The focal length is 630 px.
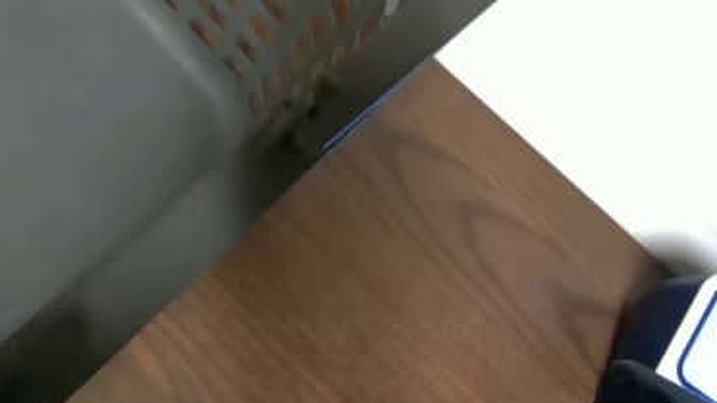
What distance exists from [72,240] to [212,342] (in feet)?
0.368

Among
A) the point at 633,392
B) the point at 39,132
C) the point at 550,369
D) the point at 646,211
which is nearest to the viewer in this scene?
the point at 633,392

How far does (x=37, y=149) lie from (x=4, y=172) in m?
0.023

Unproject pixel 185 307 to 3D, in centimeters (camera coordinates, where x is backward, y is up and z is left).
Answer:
(-40.0, -6.9, 11.3)

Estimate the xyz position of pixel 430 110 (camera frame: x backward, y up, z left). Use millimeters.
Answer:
(-538, 77, -59)

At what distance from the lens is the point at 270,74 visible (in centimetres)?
37.9

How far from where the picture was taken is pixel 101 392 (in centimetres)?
36.5

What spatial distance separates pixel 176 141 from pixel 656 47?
334 mm

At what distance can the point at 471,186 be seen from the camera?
53.1cm

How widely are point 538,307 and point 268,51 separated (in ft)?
0.994

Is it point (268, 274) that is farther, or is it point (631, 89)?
point (631, 89)

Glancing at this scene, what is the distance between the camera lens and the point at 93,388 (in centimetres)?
36.3

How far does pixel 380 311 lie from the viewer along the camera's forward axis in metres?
0.461

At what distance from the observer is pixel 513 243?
0.531 meters

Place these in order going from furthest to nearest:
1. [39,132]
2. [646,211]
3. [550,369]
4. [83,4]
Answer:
[646,211], [550,369], [83,4], [39,132]

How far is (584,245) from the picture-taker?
1.849ft

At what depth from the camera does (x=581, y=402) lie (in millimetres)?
512

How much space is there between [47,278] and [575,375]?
399 millimetres

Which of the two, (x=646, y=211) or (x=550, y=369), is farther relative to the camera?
(x=646, y=211)

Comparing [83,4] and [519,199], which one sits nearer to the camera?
[83,4]

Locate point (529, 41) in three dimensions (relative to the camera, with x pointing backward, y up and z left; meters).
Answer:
(-0.503, 0.126, -0.132)

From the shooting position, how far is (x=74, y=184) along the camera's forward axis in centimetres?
35.9

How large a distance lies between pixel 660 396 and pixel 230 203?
0.090 metres
